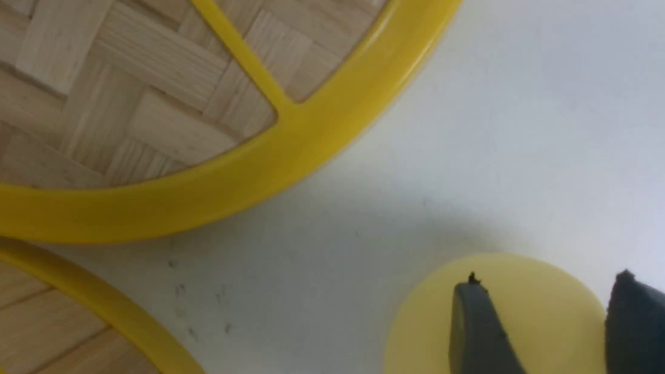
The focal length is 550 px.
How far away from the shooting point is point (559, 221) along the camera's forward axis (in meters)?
0.140

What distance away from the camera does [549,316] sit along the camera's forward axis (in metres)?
0.117

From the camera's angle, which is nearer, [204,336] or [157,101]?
[157,101]

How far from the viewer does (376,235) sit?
14.7 centimetres

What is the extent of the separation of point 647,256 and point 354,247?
0.242 ft

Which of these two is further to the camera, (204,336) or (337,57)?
(204,336)

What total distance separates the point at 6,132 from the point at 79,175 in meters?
0.021

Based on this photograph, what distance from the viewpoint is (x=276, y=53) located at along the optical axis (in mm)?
126

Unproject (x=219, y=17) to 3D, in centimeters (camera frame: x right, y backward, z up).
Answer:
(-2.5, -12.3, 3.8)

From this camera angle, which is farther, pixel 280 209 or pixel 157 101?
pixel 280 209

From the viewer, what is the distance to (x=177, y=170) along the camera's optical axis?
0.134 metres

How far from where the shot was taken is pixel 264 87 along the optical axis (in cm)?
12.7

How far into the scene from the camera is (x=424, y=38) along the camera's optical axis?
125 mm

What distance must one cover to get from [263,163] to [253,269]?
35 millimetres

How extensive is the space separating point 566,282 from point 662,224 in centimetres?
3.6

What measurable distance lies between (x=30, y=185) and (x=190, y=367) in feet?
0.208

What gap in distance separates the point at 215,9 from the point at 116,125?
1.44 inches

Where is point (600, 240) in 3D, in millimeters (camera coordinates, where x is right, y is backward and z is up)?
(68, -139, -14)

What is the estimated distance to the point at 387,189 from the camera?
0.478ft

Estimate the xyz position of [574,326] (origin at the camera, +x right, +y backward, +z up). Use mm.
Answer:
(51, -115, -29)

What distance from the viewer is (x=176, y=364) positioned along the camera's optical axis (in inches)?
5.73
